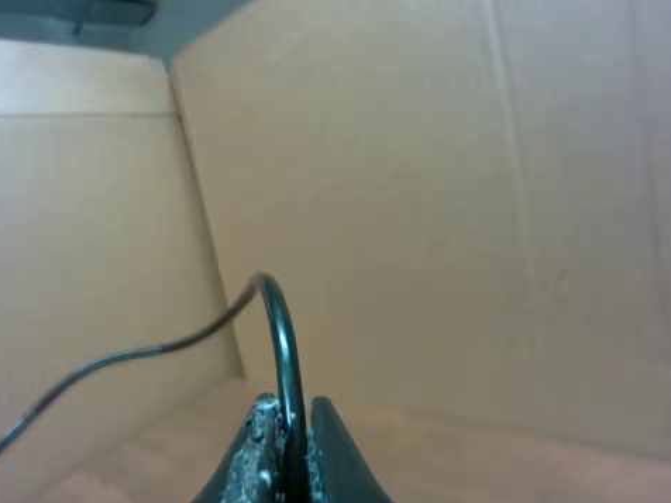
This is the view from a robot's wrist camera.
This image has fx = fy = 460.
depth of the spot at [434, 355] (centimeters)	73.9
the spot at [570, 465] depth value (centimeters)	58.2
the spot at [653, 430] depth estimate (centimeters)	57.3
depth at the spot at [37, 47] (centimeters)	87.4
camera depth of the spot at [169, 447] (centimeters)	86.6
